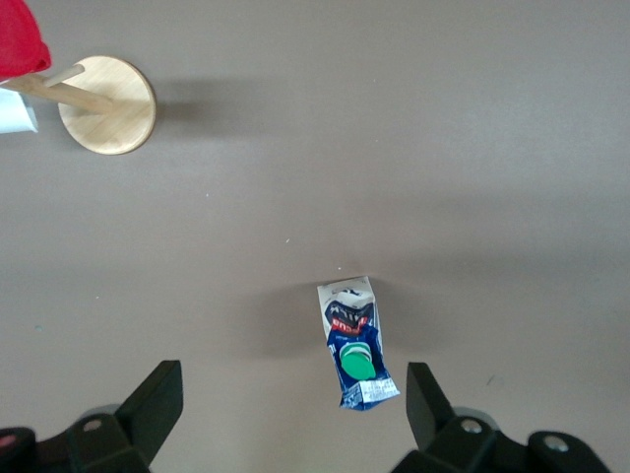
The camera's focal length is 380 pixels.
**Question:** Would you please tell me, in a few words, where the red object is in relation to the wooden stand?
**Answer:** On the stand's upper part

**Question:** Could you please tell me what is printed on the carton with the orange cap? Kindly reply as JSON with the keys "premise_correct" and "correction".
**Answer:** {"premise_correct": false, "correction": "The carton's cap is green, not orange."}

**Question:** I need the actual distance from the point at (411, 322) to the spot located at (21, 40), not the on-screen one. Report lengths in cm. Reply in plain English.
**Answer:** Straight-line distance, the point at (411, 322) to the spot located at (21, 40): 53 centimeters.

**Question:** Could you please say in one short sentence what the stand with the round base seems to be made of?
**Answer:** It seems to be made of light-coloured wood.

